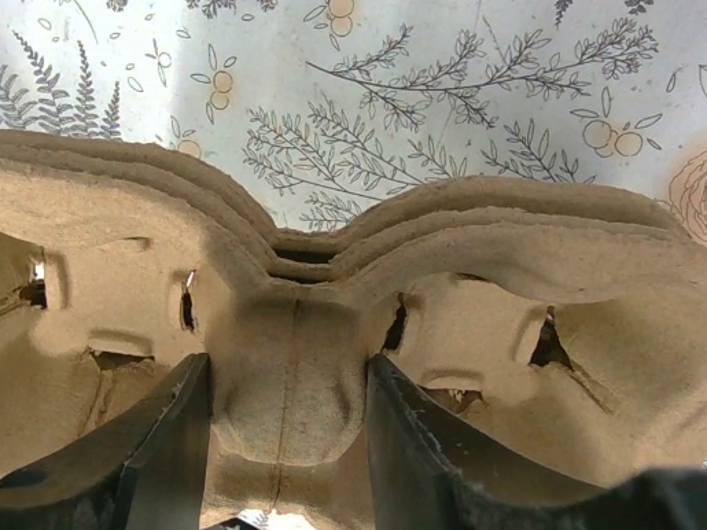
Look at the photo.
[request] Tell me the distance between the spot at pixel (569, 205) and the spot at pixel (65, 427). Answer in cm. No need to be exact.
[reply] about 14 cm
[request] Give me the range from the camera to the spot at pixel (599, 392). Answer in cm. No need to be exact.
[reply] about 15 cm
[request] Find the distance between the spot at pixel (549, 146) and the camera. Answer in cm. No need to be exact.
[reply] about 22 cm
